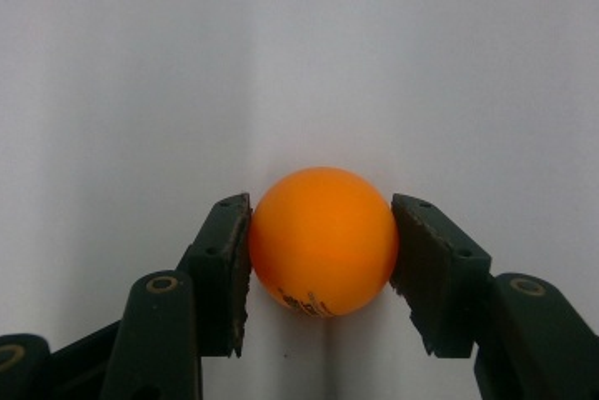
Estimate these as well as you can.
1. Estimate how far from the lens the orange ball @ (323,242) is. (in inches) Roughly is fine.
approximately 3 in
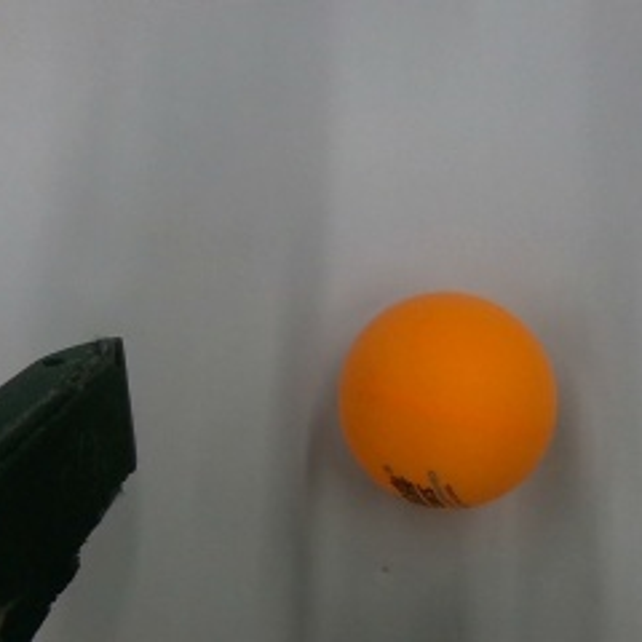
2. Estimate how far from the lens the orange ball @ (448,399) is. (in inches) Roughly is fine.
approximately 4 in
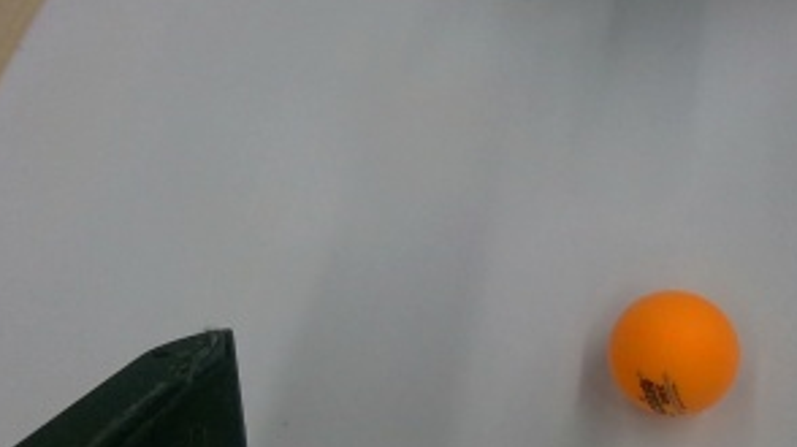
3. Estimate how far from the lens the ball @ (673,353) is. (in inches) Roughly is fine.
approximately 7 in
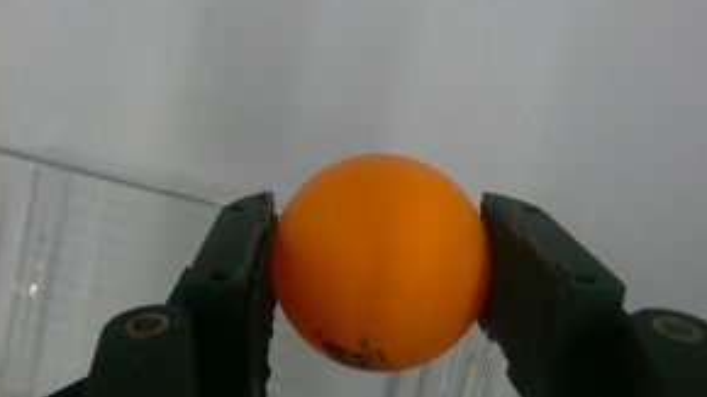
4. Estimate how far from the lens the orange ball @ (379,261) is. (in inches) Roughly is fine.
approximately 3 in
